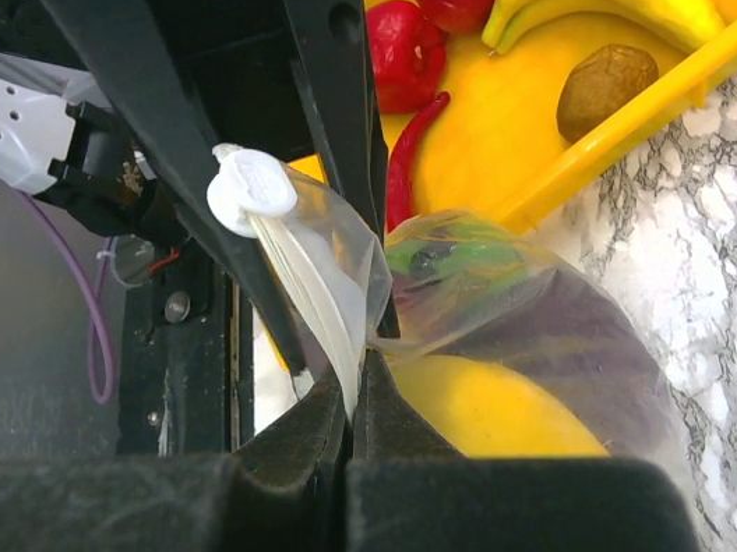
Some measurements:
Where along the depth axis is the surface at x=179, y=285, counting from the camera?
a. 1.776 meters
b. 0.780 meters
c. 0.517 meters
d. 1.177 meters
c.
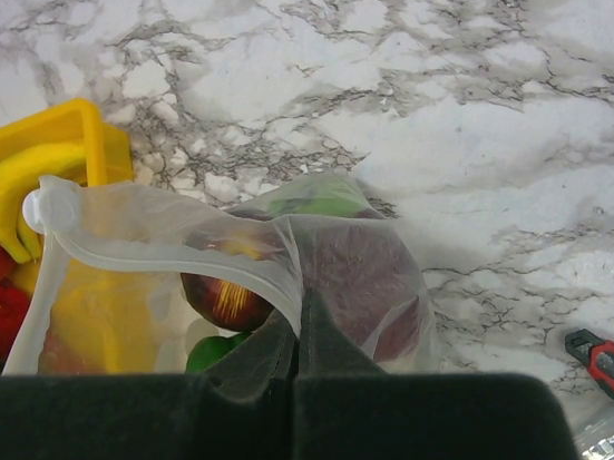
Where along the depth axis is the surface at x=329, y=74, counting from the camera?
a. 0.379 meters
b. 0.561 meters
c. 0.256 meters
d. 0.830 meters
a.
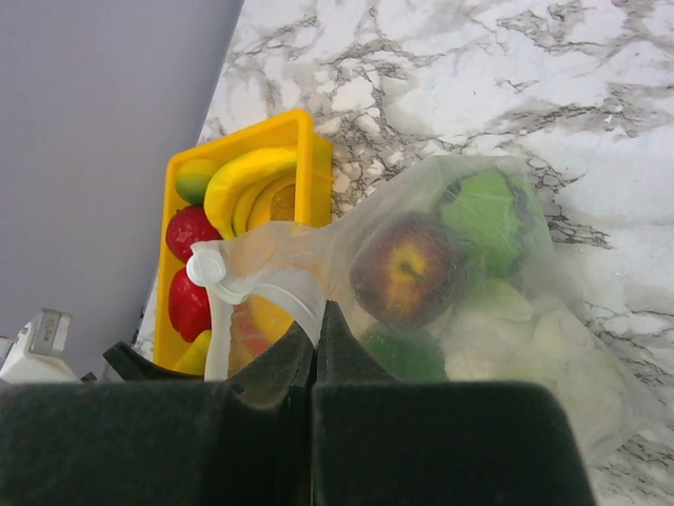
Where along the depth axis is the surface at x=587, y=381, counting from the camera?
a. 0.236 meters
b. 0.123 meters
a.
